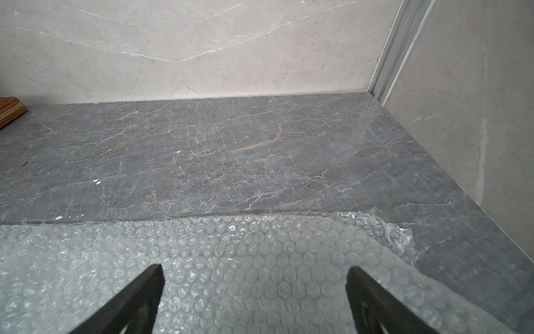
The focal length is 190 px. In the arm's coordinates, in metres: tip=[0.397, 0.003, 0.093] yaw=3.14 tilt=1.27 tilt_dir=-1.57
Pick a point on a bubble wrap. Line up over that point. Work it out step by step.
Bubble wrap: pixel (231, 240)
Going straight down, the gripper lands at: (260, 311)
Gap right in the image ~ -0.029 m
Gap up in the image ~ 0.056 m
Image right, in the arm's axes = (cos(yaw), sin(yaw)) = (cos(3.14), sin(3.14)) = (-1.000, 0.002)
Image up, in the arm's axes = (-sin(yaw), cos(yaw)) = (-0.002, -1.000)
Move = gap right * image right + gap up * image up = -0.029 * (-1.000, 0.002) + 0.056 * (-0.002, -1.000) = (0.029, -0.056) m
Target = tip + move = (0.397, 0.003) + (0.029, -0.056) = (0.426, -0.053) m
Length of the move = sqrt(0.029**2 + (-0.056)**2) = 0.063 m
Lined up before the move (within 0.02 m)? 0.063 >= 0.02, so no
